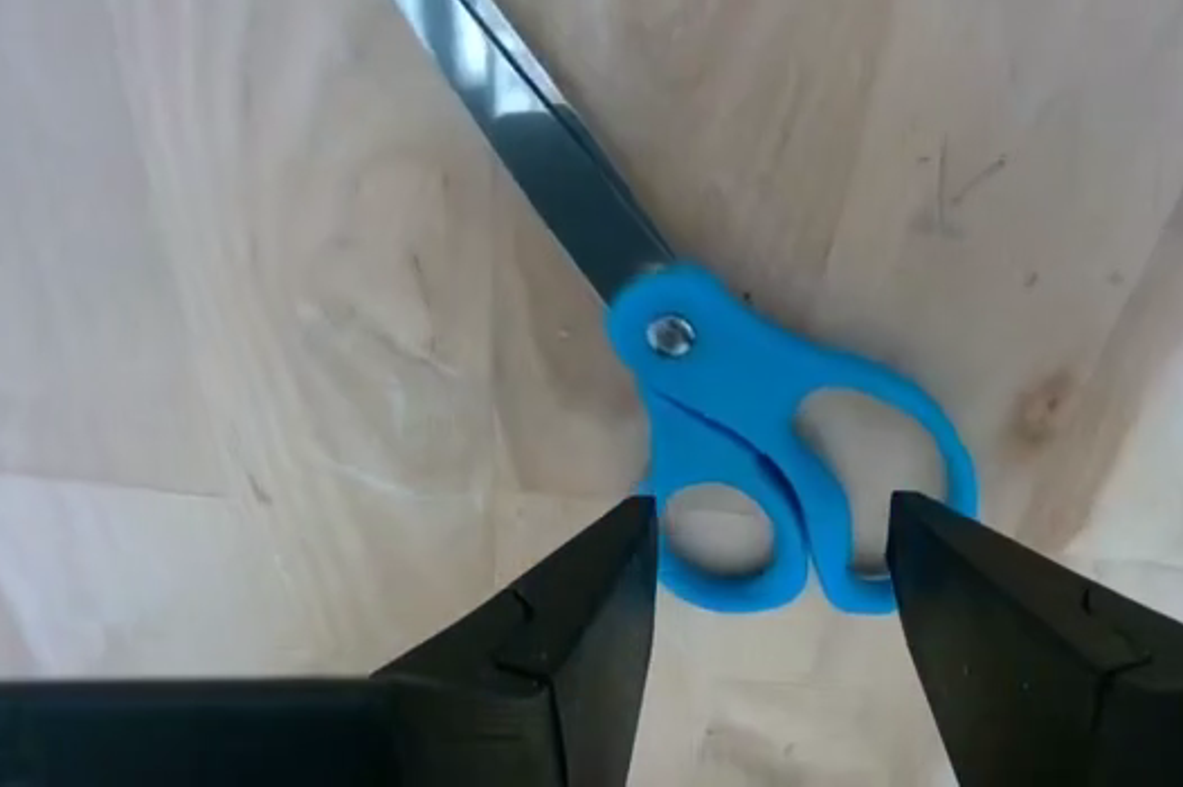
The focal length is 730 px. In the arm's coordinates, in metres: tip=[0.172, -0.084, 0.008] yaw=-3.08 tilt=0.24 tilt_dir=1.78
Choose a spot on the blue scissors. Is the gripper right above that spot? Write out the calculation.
Blue scissors: at (747, 437)
Spot straight below the gripper: (761, 488)
Offset right in the image ≈ -0.002 m
Offset up in the image ≈ 0.009 m
Image right, in the arm's axes = (cos(yaw), sin(yaw)) = (cos(-3.08), sin(-3.08)) = (-0.998, -0.062)
Image up, in the arm's axes = (-sin(yaw), cos(yaw)) = (0.062, -0.998)
Move = offset right × image right + offset up × image up = -0.002 × (-0.998, -0.062) + 0.009 × (0.062, -0.998) = (0.003, -0.009) m
Goal = tip + move = (0.172, -0.084) + (0.003, -0.009) = (0.175, -0.093) m
Distance to move = √(0.003² + (-0.009)²) = 0.009 m
Lined up (within 0.02 m)? 0.009 < 0.02, so yes
